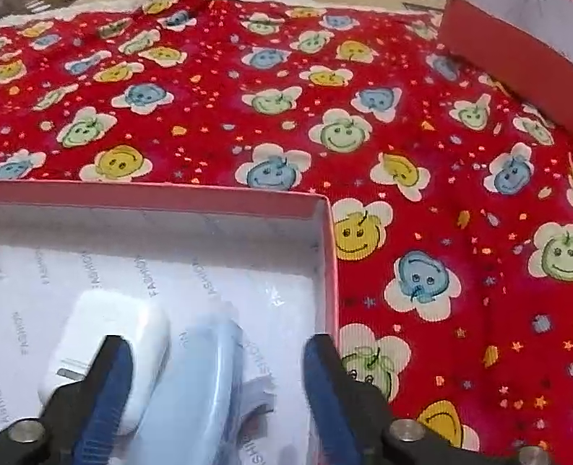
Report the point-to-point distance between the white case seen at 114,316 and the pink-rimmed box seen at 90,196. roughly 2.3 inches
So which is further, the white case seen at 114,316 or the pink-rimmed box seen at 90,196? the pink-rimmed box
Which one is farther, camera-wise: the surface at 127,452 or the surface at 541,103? the surface at 541,103
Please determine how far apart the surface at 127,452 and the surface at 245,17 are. roughly 15.0 inches
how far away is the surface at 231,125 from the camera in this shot roughly 10.4 inches
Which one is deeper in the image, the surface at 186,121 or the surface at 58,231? the surface at 186,121
